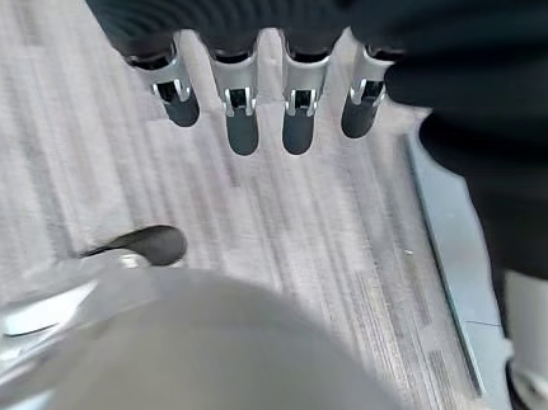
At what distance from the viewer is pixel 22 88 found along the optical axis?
563mm

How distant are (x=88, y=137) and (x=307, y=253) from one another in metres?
0.376

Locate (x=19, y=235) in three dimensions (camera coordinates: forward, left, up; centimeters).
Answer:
(54.4, 34.4, -4.2)

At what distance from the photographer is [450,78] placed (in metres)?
0.069

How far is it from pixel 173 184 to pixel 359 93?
46.9 cm

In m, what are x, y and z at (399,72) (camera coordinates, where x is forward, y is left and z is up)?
(0.077, -0.024, 0.025)

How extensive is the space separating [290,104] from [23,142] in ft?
1.692

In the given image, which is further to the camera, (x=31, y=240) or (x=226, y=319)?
(x=31, y=240)

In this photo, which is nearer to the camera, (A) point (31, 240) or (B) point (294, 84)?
(B) point (294, 84)

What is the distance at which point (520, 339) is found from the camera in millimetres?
84

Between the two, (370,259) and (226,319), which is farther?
(370,259)

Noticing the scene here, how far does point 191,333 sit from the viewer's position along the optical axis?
13.6 cm

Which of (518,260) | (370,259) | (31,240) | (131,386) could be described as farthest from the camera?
(370,259)

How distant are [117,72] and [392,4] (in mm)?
617

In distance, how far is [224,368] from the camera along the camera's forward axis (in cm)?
12.1

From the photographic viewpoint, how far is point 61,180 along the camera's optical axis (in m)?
0.565

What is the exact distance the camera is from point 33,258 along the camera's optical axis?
0.545 metres

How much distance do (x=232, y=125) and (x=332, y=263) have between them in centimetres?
51.1

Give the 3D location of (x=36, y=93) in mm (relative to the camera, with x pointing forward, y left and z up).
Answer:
(568, 331, 155)

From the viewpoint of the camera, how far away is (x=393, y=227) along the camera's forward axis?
2.357 ft

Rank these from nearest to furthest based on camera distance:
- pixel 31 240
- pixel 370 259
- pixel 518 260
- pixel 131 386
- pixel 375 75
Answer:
pixel 518 260
pixel 131 386
pixel 375 75
pixel 31 240
pixel 370 259

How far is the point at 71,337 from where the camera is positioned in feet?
0.465

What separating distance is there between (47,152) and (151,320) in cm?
51.2
